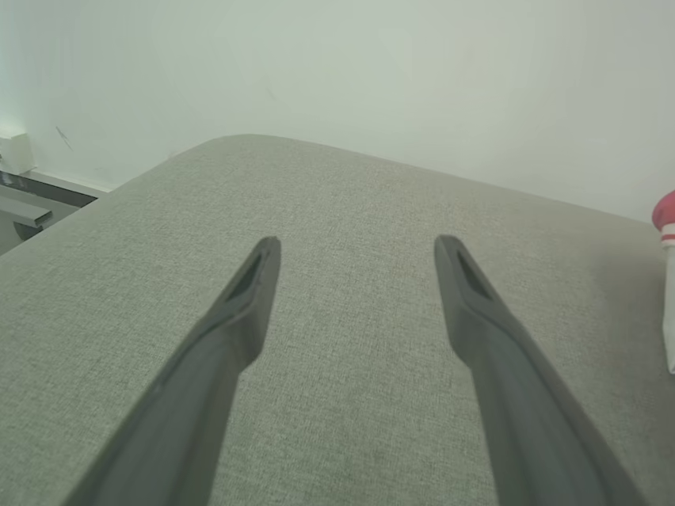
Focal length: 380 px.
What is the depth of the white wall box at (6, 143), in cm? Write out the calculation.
True size ≈ 10.0 cm
Opposite edges: (5, 125), (9, 171)
Size in pixels = sqrt((9 - 5)^2 + (171 - 125)^2) = 46 px
Depth = focal length * true size / size in pixels = 380 * 10.0 / 46 = 82.6 cm
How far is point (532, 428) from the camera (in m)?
0.062
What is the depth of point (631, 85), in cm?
55.4
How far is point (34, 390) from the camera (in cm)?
19.1
